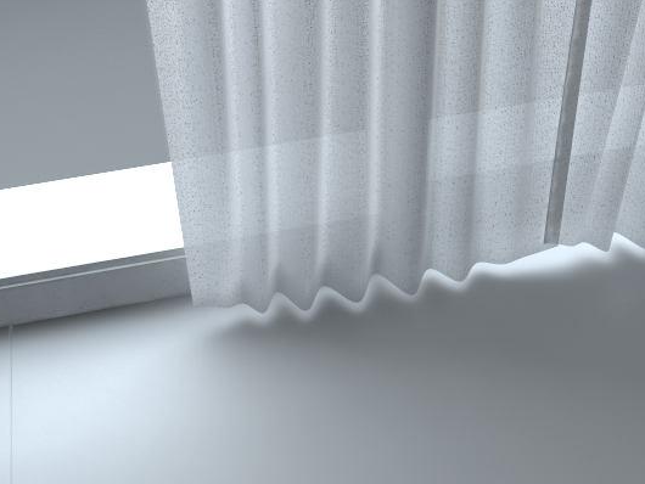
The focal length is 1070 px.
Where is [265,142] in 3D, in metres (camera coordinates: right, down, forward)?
(-0.08, -0.15, 1.57)

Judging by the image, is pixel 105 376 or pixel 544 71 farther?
pixel 105 376

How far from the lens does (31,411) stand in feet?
5.51

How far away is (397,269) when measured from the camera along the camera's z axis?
5.95ft

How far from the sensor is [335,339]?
1.77 metres

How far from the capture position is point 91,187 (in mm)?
1718

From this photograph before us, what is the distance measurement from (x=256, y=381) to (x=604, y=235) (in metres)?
0.64

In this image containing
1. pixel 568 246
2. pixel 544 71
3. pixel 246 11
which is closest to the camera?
pixel 246 11

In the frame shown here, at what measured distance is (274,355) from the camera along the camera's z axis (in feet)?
5.75

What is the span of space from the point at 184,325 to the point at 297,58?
0.55m

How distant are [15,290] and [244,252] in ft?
1.26

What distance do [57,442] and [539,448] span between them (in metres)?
0.72

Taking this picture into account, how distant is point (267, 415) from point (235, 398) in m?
0.06

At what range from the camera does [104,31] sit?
1.53m

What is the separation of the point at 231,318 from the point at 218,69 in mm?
527

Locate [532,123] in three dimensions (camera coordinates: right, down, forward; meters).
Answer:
(0.32, -0.18, 1.67)

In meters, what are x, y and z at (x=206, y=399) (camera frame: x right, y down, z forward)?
(-0.18, 0.24, 1.69)

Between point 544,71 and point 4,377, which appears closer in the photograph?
point 544,71

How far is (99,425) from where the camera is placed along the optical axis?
65.3 inches

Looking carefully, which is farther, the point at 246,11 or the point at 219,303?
the point at 219,303

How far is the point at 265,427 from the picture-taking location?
1.65 meters

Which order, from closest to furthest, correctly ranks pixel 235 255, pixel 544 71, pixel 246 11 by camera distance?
1. pixel 246 11
2. pixel 544 71
3. pixel 235 255

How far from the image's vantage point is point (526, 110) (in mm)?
1614
